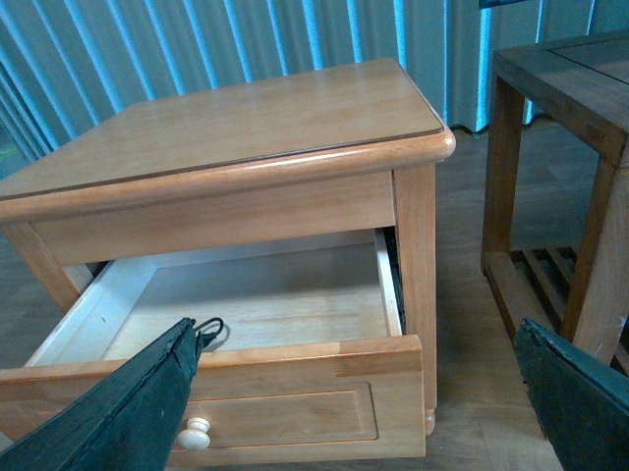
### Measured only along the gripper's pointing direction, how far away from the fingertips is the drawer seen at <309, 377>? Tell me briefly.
Still 12.1 cm.

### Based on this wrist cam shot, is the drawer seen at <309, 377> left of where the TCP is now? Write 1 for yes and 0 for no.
1

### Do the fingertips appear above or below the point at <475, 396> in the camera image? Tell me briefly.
In the camera image, the fingertips are above the point at <475, 396>.

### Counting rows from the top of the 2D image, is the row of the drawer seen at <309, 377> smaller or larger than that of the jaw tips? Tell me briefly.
The row number is larger for the drawer seen at <309, 377>.

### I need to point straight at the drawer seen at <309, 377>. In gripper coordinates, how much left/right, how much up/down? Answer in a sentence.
The gripper should go 1.3 cm to the left and 16.0 cm down.

